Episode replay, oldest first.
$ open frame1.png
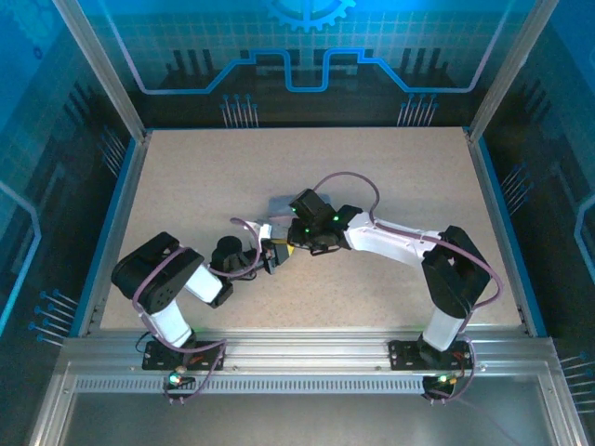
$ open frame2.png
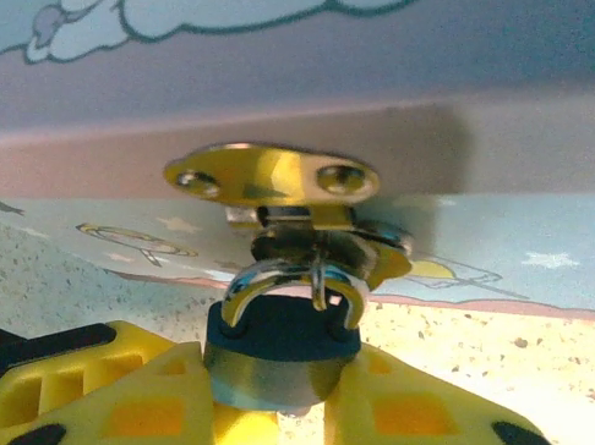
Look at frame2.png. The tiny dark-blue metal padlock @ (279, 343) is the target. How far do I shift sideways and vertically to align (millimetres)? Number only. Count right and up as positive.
[+0, +17]

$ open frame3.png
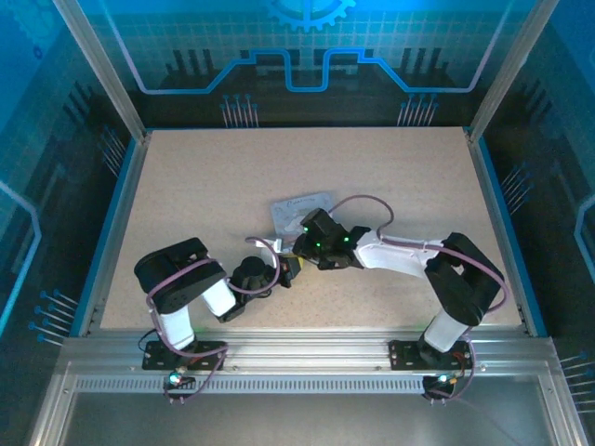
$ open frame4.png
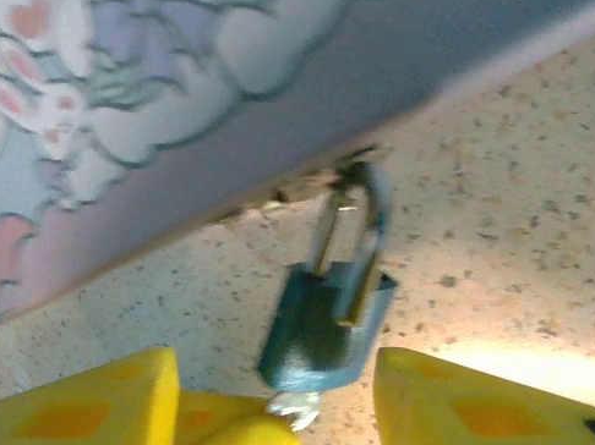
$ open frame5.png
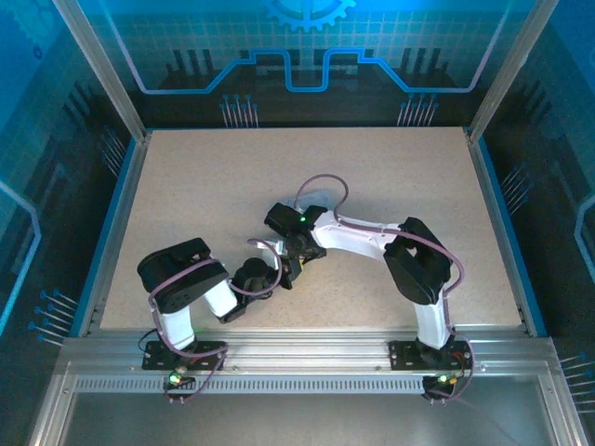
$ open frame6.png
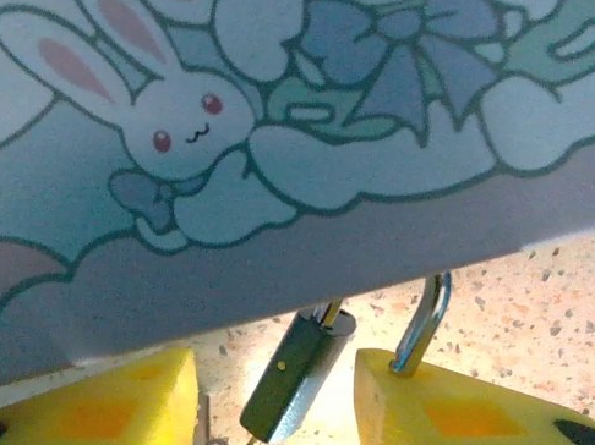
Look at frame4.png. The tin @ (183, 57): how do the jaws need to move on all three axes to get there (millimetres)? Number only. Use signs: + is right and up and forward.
[-12, +62, -10]

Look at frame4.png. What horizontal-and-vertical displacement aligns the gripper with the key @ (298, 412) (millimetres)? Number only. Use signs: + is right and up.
[+5, -14]

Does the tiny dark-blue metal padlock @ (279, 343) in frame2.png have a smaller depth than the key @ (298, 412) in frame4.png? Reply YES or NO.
YES.

